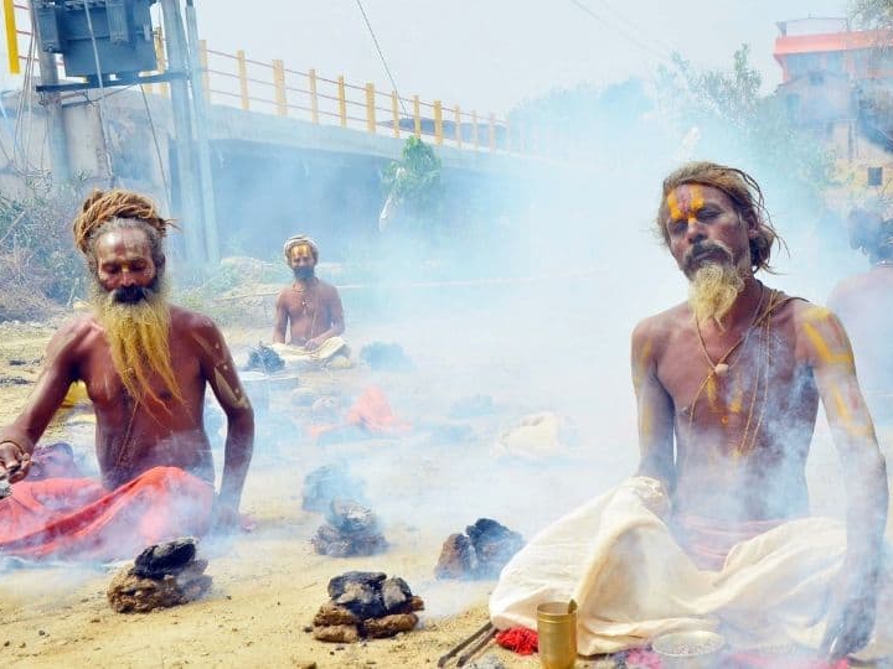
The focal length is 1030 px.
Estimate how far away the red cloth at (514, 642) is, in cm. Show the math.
Edges: (495, 635), (538, 644)
True size ~ 14.8 cm
Apparent size = sqrt((538 - 495)**2 + (644 - 635)**2) = 44 px
Distance = focal length * true size / apparent size = 1030 * 14.8 / 44 = 346.5 cm
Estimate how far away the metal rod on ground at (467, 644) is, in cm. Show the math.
Edges: (437, 668), (493, 625)
True size ~ 24.1 cm
Apparent size = sqrt((493 - 437)**2 + (668 - 625)**2) = 71 px
Distance = focal length * true size / apparent size = 1030 * 24.1 / 71 = 349.6 cm
